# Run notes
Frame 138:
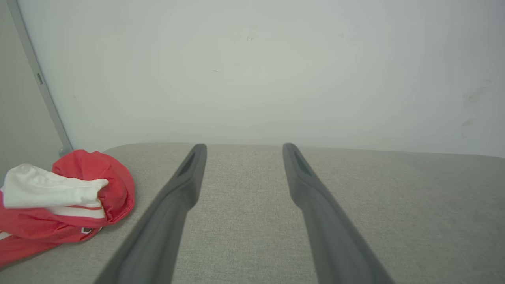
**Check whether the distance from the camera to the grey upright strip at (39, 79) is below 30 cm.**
Nope

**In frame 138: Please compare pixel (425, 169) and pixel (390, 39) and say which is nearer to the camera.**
Pixel (425, 169)

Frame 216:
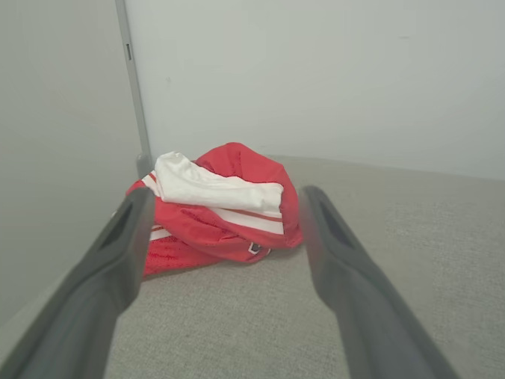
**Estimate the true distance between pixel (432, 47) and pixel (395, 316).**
~67.0 cm

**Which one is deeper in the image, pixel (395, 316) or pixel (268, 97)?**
Pixel (268, 97)

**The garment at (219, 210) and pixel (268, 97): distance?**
~49.4 cm

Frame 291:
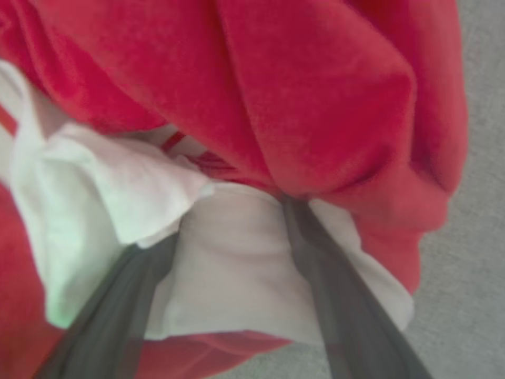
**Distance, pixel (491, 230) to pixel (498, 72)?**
~6.2 cm

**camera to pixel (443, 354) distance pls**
~11.8 cm

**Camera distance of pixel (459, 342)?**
~11.7 cm

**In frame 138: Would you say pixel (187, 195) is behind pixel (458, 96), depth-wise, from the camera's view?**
Nope

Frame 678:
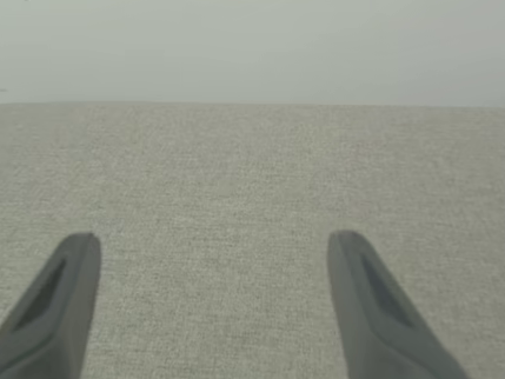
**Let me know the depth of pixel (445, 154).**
~38.3 cm

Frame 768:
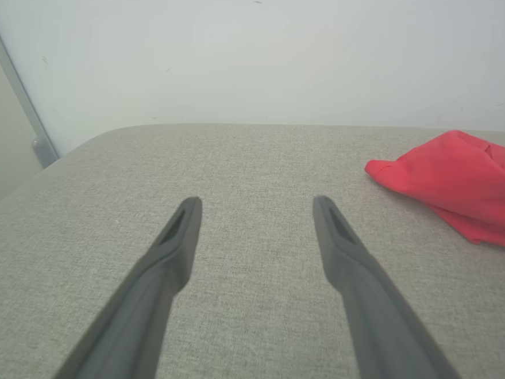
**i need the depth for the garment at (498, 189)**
~17.8 cm

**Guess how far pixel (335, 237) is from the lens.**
~8.4 cm

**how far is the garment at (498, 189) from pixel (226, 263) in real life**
~20.1 cm

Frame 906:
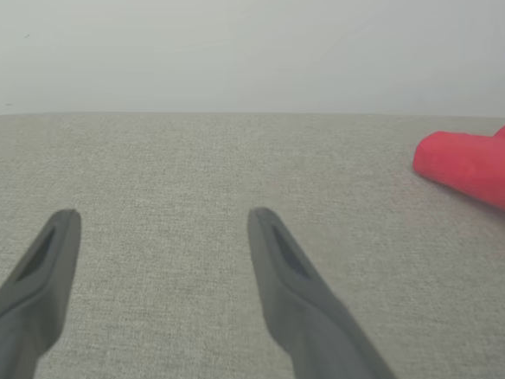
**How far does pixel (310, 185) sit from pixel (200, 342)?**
~16.0 cm

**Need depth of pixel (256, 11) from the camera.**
~59.3 cm

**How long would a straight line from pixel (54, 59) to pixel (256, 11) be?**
~31.4 cm

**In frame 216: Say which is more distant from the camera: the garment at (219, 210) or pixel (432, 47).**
Pixel (432, 47)

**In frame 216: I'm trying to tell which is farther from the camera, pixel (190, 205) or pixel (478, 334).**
Pixel (190, 205)

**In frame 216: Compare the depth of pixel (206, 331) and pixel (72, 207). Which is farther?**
Pixel (72, 207)

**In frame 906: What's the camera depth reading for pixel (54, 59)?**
~61.8 cm

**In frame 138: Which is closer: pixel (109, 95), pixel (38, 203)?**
Pixel (38, 203)

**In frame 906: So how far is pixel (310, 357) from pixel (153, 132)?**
~37.3 cm

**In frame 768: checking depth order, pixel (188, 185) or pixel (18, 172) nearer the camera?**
Pixel (188, 185)

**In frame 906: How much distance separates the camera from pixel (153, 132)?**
~41.8 cm

